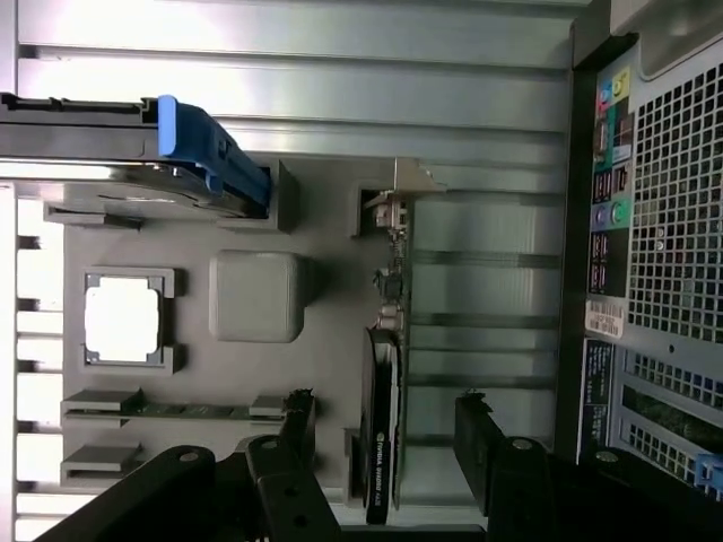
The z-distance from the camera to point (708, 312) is 18 centimetres.
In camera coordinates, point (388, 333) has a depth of 22 centimetres.
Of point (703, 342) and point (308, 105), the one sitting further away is point (308, 105).
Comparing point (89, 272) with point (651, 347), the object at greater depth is point (89, 272).
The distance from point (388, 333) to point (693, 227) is 14 centimetres.
